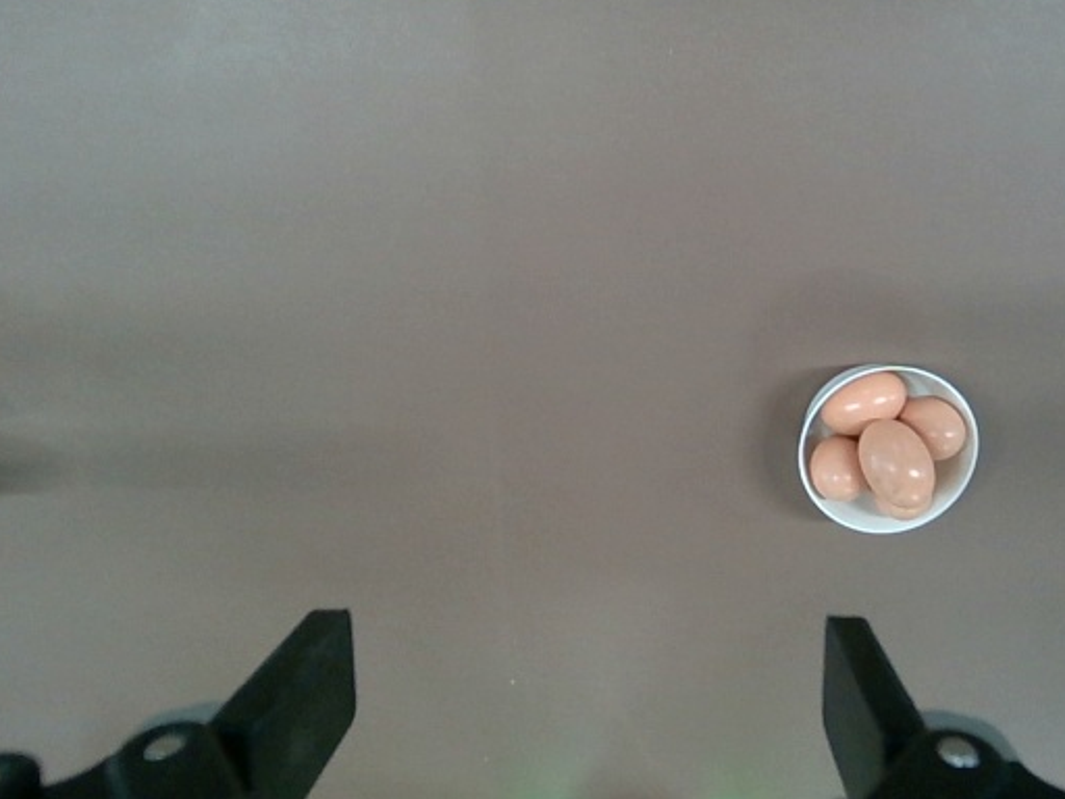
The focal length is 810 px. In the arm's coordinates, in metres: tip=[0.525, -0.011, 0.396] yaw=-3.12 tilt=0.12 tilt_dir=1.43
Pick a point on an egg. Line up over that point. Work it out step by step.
Egg: pixel (872, 398)
Spot straight below the gripper: (636, 291)
Error right in the image: about 0.155 m
Error up in the image: about -0.066 m
Image right, in the arm's axes = (cos(yaw), sin(yaw)) = (cos(-3.12), sin(-3.12)) = (-1.000, -0.022)
Image up, in the arm's axes = (-sin(yaw), cos(yaw)) = (0.022, -1.000)
Move = error right * image right + error up * image up = 0.155 * (-1.000, -0.022) + (-0.066) * (0.022, -1.000) = (-0.156, 0.063) m
Target = tip + move = (0.525, -0.011) + (-0.156, 0.063) = (0.369, 0.052) m
Distance to move = sqrt((-0.156)^2 + 0.063^2) = 0.168 m
Lined up to begin with (within 0.02 m)? 0.168 >= 0.02, so no
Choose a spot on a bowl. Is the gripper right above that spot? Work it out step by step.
Bowl: pixel (858, 512)
Spot straight below the gripper: (636, 291)
Error right in the image: about 0.149 m
Error up in the image: about -0.147 m
Image right, in the arm's axes = (cos(yaw), sin(yaw)) = (cos(-3.12), sin(-3.12)) = (-1.000, -0.022)
Image up, in the arm's axes = (-sin(yaw), cos(yaw)) = (0.022, -1.000)
Move = error right * image right + error up * image up = 0.149 * (-1.000, -0.022) + (-0.147) * (0.022, -1.000) = (-0.152, 0.144) m
Target = tip + move = (0.525, -0.011) + (-0.152, 0.144) = (0.373, 0.133) m
Distance to move = sqrt((-0.152)^2 + 0.144^2) = 0.209 m
Lined up (within 0.02 m)? 0.209 >= 0.02, so no
